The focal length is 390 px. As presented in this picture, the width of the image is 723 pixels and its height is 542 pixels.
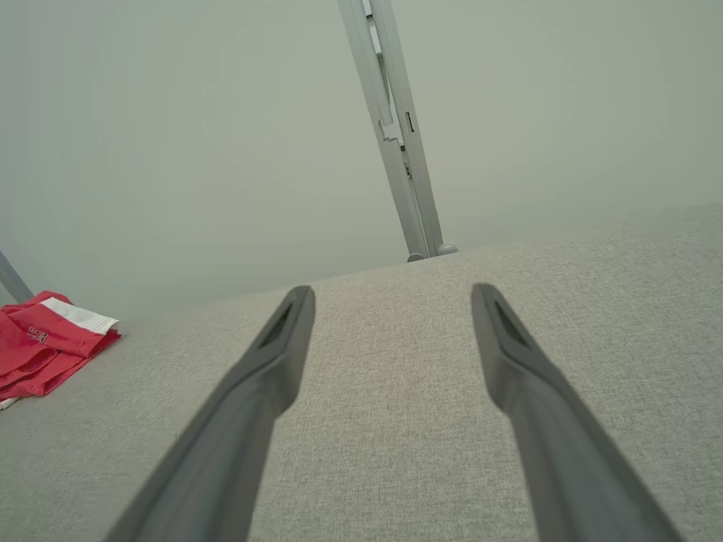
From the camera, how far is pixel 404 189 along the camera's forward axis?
72.6 cm

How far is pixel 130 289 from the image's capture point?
3.104 ft

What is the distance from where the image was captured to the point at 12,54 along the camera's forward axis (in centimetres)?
71.5

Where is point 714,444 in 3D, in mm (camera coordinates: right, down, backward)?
(186, 91, -191)

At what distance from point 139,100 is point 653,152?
913 mm

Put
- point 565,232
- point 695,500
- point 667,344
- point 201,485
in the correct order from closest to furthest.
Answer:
point 201,485 → point 695,500 → point 667,344 → point 565,232

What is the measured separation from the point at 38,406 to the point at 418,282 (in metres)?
0.445

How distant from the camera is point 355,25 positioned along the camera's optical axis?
60.8 cm

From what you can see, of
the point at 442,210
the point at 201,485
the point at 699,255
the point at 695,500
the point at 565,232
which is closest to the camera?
the point at 201,485

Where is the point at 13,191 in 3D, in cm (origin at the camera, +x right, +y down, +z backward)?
(-77.1, -17.6, -86.4)

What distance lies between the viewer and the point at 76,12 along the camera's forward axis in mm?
661

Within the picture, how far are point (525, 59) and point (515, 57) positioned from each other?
0.050ft

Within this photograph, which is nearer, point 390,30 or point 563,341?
point 563,341

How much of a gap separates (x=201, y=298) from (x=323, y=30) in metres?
0.629

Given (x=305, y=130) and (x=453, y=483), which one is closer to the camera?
(x=453, y=483)

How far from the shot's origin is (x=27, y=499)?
31.0cm

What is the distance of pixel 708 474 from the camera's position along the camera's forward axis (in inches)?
7.11

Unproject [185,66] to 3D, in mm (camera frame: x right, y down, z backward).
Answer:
(-307, -358, -677)

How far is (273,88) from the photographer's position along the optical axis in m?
0.671

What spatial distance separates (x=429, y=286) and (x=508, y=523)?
24.1 centimetres

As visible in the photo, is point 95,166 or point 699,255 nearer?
point 699,255

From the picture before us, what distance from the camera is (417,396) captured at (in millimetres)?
277

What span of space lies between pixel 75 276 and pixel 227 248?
0.426m
